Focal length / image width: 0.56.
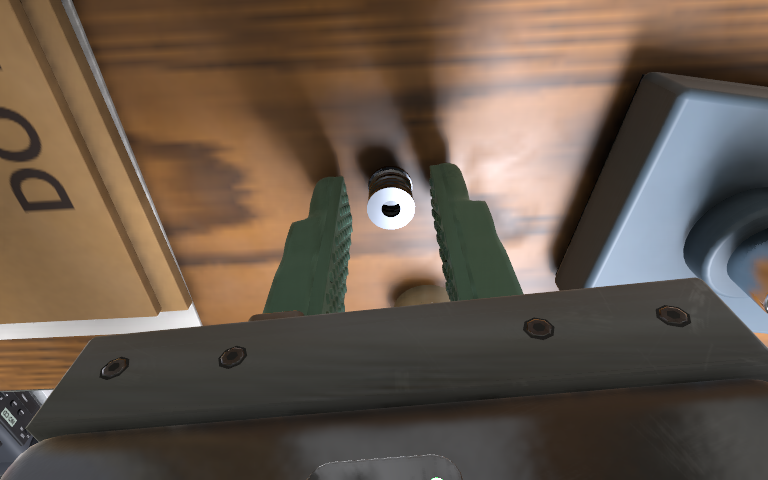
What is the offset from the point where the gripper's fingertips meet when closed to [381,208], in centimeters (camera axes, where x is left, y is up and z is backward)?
(0.3, -0.6, 0.9)

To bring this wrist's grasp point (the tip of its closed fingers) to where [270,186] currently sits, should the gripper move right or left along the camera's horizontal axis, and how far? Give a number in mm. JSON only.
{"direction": "left", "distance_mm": 46}

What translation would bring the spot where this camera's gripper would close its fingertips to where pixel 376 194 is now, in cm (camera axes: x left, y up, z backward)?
(0.5, -0.1, 1.2)

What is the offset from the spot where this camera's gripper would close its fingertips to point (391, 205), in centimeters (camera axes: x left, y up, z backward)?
(-0.1, -0.4, -0.7)

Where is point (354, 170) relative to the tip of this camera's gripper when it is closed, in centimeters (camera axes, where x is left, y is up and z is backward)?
(1.3, 0.9, -0.3)

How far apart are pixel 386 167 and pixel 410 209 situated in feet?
0.07

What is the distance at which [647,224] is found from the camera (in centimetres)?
14.9

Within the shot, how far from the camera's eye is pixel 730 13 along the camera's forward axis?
0.449 feet

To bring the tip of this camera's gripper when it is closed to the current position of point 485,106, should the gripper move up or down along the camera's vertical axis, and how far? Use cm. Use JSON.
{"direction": "up", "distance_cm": 2.9}

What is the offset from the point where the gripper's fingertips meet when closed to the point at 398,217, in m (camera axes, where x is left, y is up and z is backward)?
(-0.003, -0.009, 0.007)

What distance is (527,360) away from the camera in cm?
6.5

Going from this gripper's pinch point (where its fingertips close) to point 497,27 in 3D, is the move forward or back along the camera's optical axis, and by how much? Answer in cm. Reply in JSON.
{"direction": "back", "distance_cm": 2.4}

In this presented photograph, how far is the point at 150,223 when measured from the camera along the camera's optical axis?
0.17m

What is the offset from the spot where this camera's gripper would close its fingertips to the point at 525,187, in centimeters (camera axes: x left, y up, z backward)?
(-5.3, 0.3, -0.7)

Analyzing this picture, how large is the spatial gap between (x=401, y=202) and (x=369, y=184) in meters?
0.02

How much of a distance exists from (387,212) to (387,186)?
0.056 ft

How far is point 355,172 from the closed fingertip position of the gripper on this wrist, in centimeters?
1.6

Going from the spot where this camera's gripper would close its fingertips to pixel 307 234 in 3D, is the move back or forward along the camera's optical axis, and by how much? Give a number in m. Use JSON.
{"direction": "back", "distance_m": 0.037}

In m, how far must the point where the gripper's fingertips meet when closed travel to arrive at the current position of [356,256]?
0.04

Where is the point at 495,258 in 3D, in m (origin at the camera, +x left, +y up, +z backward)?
(-0.027, -0.004, -0.106)
